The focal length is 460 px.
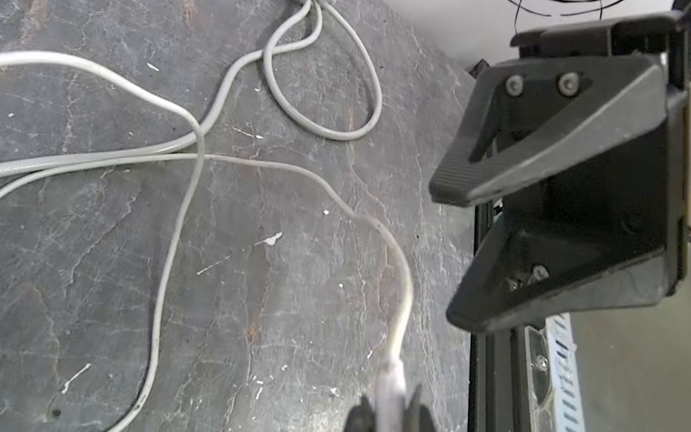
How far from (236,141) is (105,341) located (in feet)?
0.519

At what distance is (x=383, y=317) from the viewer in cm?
35.8

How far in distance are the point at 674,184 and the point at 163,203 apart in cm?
27.6

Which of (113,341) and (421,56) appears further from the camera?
(421,56)

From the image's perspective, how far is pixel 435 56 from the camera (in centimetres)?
60.9

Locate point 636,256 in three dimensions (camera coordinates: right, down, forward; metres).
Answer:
(0.101, 0.013, 0.154)

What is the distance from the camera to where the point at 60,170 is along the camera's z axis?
0.916 ft

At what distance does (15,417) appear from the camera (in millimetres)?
225

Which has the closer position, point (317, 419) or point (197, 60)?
point (317, 419)

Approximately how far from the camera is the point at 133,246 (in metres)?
0.285

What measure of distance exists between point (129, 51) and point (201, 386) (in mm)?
227

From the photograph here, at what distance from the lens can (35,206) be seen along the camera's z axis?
0.875ft

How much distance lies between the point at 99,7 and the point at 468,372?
0.386 metres

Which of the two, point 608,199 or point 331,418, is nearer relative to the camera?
point 608,199

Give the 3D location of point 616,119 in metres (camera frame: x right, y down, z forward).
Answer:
(0.082, -0.027, 0.131)

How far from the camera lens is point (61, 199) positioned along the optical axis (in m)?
0.275

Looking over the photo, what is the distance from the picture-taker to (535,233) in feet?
0.594
